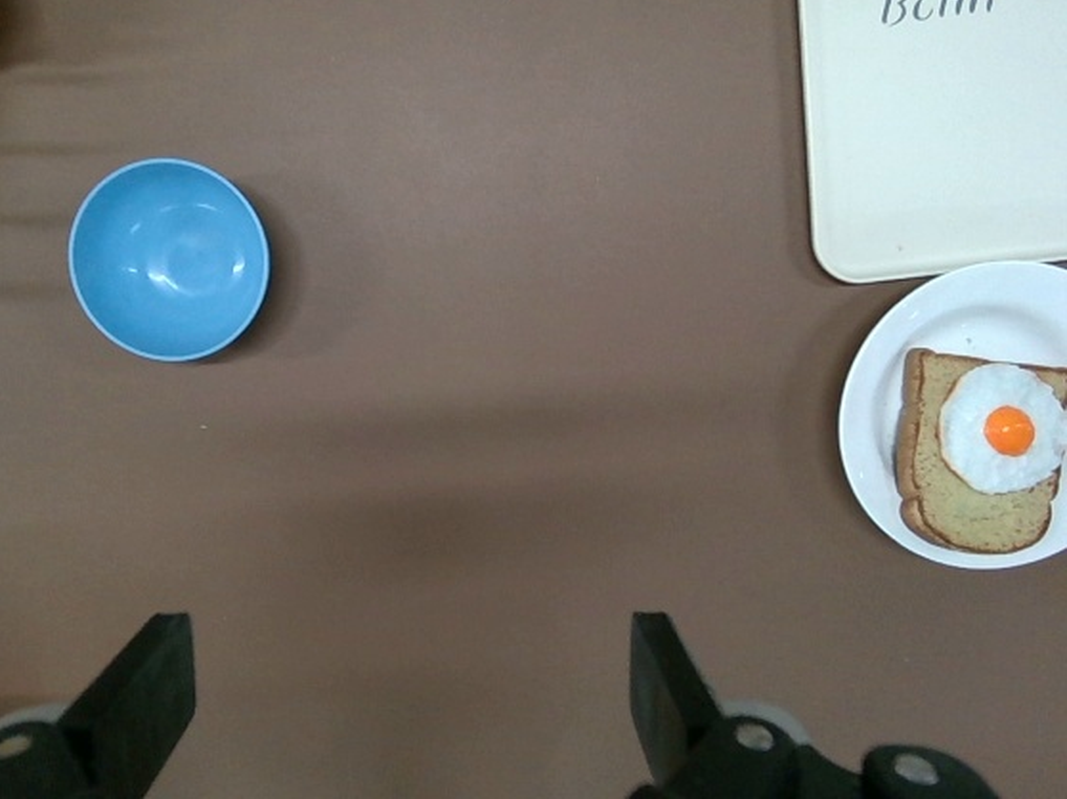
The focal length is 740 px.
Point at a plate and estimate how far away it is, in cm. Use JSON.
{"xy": [1001, 310], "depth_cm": 52.1}
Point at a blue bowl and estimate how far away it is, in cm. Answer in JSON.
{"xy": [169, 245], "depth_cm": 52.8}
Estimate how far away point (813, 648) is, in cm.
56.9
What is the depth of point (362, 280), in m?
0.541
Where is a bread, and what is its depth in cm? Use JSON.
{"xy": [958, 517], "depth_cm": 51.9}
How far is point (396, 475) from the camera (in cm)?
55.7
